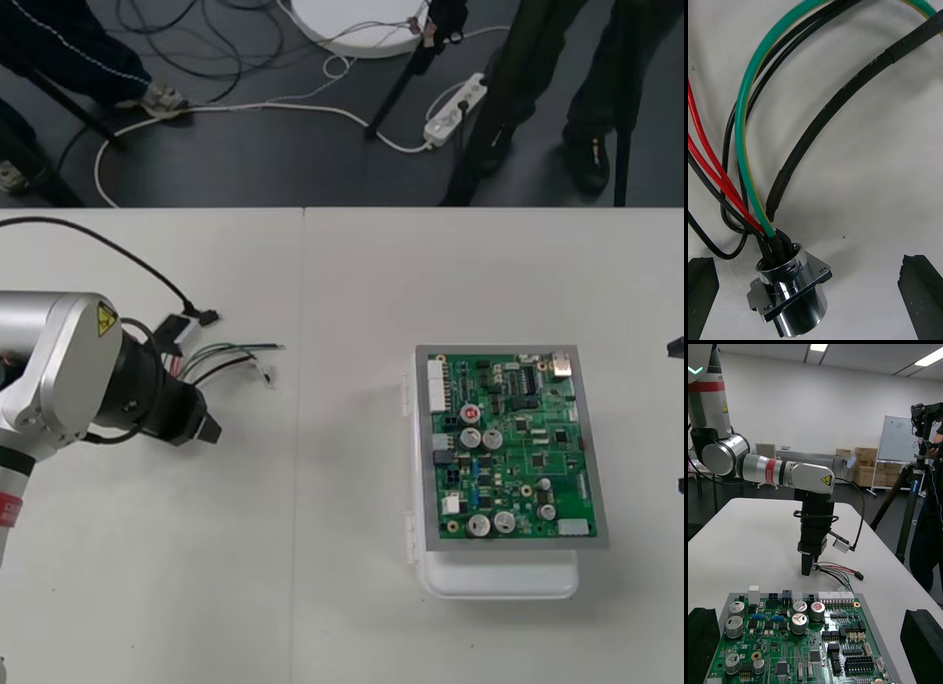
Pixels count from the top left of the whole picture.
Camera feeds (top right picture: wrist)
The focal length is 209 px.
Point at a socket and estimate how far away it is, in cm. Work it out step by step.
Position in the image: (797, 308)
Edges: (761, 260), (822, 318)
Size in the image = √((822 - 761)² + (318 - 260)²) = 84 px
True size ≈ 3.5 cm
Depth = focal length · true size / size in the image = 209 · 3.5 / 84 = 8.7 cm
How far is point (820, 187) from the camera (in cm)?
9.6
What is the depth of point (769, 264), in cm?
8.6
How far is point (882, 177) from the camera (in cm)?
10.0
